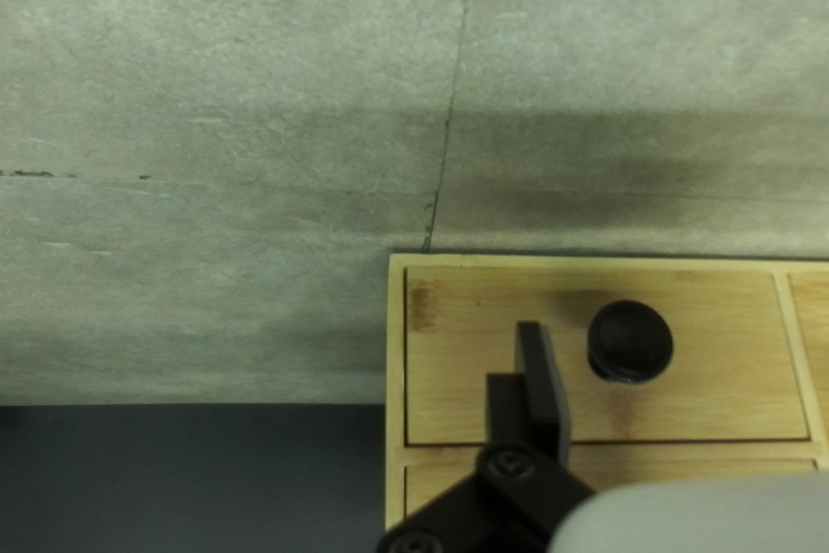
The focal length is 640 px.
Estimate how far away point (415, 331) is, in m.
0.240
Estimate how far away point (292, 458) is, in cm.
49.9
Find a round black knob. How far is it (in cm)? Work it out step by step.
Position in the image: (629, 333)
Endpoints: (588, 342), (672, 342)
Apparent size = 672 − 588 = 84 px
Real size ≈ 3.0 cm
Depth = focal length × real size / apparent size = 640 × 3.0 / 84 = 22.9 cm
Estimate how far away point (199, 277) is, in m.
0.276
